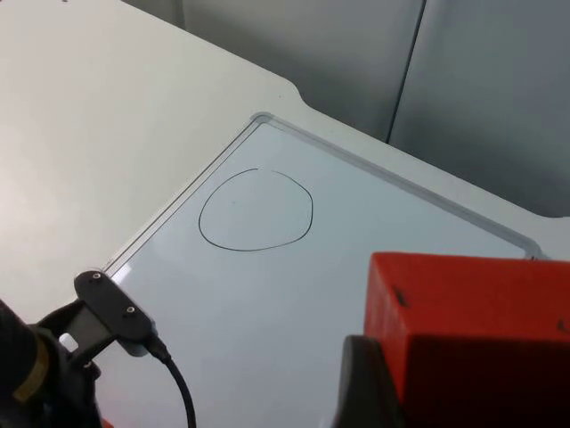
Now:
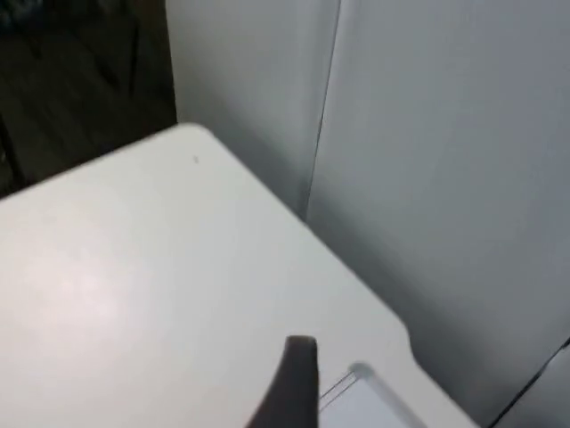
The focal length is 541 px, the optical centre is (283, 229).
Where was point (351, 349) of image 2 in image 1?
[249, 106]
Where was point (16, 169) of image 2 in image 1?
out of view
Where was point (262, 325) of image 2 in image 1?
[166, 106]
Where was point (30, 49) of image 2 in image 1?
out of view
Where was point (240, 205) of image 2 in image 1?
[116, 18]
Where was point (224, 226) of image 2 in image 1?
[107, 38]
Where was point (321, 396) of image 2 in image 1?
[233, 143]
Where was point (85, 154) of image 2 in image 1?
out of view
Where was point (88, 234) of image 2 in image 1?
out of view
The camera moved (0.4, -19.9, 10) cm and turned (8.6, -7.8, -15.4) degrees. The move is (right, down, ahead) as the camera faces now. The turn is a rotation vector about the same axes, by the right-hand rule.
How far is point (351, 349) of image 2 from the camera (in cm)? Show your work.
Same point in image 1: (249, 106)
Lens distortion: small
Corrected for the turn = (249, 106) rotated by (-8.6, 7.8, 15.4) degrees = (345, 193)
Parallax in y = 193 - 349 = -156 px
Pixels from centre = 193 - 229 = -36 px
Depth = (focal length × move down - pixels from centre × move ahead) / parallax = (541 × (-19.9) - (-36) × 10) / (-156) = (-10765.9 - (-360)) / (-156) = -10405.9 / (-156) = 66.7 cm
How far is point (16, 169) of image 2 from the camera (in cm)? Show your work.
Same point in image 1: out of view, so can't triangulate
Depth ≈ 132.9 cm
